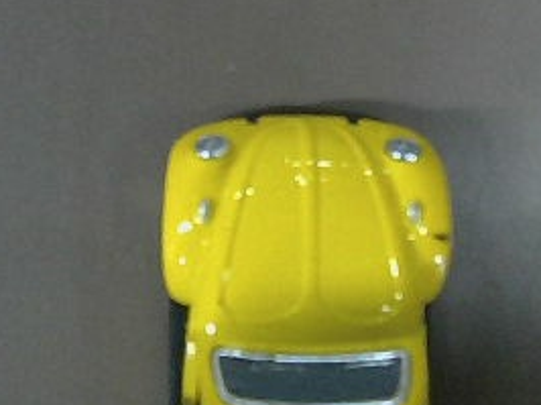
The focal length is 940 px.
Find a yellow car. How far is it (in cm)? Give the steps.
Location: (306, 220)
Edges: (184, 360), (426, 360)
Size in the image = 426 - 184 = 242 px
True size ~ 3.7 cm
Depth = focal length * true size / size in the image = 940 * 3.7 / 242 = 14.4 cm
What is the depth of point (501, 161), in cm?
17.5
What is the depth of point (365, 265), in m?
0.144
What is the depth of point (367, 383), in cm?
14.0
